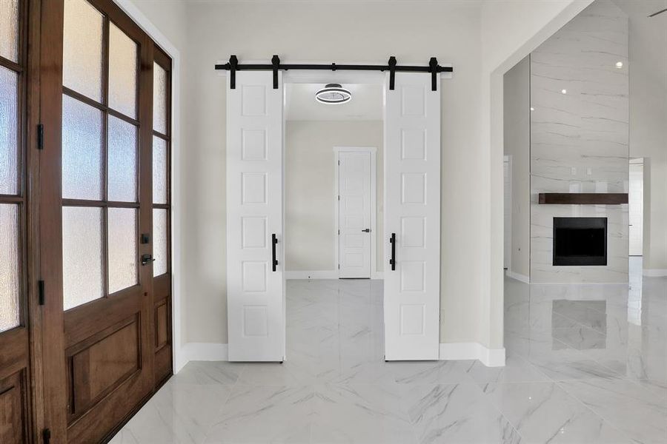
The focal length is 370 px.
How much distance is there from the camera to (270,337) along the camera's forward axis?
9.82 ft

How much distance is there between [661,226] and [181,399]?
28.5 ft

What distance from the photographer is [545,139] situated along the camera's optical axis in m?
6.11

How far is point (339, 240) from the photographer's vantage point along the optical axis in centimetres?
682

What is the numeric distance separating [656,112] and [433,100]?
6633mm

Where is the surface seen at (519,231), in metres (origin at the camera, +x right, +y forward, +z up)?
(3.31, 6.53, -0.17)

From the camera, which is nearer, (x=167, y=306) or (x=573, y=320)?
(x=167, y=306)

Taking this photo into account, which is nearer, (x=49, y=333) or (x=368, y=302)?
(x=49, y=333)

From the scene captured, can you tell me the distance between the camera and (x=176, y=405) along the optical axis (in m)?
2.35

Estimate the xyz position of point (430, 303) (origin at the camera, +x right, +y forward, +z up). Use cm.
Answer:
(80, 303, -68)

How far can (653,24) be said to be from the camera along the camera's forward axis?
578cm

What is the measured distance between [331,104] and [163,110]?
334 centimetres

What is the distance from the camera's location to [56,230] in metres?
1.62

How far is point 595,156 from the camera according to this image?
20.2ft

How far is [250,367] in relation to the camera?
9.62 feet

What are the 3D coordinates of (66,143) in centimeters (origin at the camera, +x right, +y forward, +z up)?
(-125, 171, 37)

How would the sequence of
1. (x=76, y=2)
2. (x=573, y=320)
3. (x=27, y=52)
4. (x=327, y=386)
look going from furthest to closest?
(x=573, y=320) → (x=327, y=386) → (x=76, y=2) → (x=27, y=52)

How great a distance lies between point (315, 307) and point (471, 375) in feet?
7.98

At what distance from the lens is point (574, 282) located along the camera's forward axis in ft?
20.2

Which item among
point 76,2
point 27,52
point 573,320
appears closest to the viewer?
point 27,52

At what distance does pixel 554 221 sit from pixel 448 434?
17.5ft

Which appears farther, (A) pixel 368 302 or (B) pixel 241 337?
(A) pixel 368 302

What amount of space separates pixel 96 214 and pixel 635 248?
12.2m
